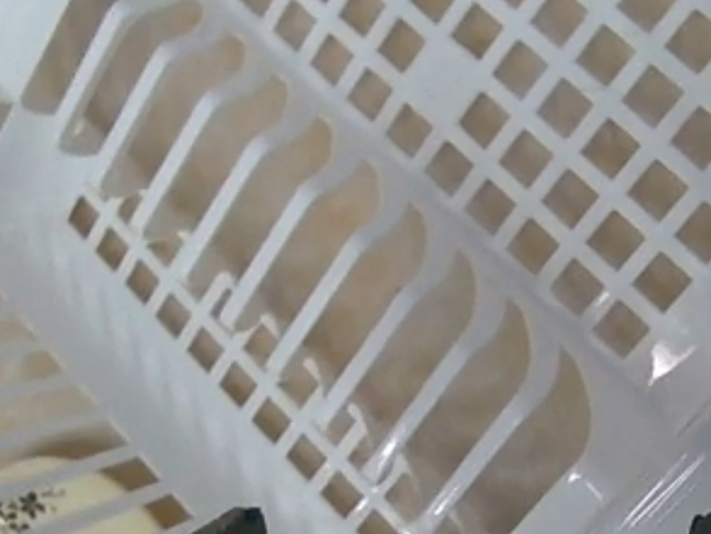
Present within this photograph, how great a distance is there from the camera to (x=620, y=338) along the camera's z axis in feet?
0.99

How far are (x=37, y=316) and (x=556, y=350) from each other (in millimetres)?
198

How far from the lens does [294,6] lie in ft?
1.16

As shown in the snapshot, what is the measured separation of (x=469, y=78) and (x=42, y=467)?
26.2cm

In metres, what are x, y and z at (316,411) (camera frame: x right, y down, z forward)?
(-0.014, 0.054, 0.355)

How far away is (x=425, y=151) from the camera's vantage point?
1.077 feet

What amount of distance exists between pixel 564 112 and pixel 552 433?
0.11 metres

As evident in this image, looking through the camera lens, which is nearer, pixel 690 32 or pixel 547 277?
pixel 690 32

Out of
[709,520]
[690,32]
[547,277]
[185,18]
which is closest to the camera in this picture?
[709,520]

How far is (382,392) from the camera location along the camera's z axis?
0.34 meters

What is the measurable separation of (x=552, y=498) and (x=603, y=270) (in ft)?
0.27

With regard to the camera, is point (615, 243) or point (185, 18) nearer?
point (615, 243)

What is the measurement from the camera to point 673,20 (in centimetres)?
28.5

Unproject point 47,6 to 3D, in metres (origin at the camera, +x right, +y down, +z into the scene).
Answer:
(-0.100, -0.085, 0.347)

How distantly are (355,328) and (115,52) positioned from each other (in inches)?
5.78

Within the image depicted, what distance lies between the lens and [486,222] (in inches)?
12.52

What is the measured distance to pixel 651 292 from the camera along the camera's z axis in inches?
11.61

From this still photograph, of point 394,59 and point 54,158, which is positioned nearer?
point 394,59

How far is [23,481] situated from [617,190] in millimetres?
301

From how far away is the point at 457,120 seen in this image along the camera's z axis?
0.32 meters

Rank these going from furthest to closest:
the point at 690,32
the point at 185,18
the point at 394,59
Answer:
the point at 185,18, the point at 394,59, the point at 690,32

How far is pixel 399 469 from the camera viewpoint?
0.34 meters

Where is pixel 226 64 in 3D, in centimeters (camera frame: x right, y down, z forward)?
(-4.5, -7.3, 37.0)
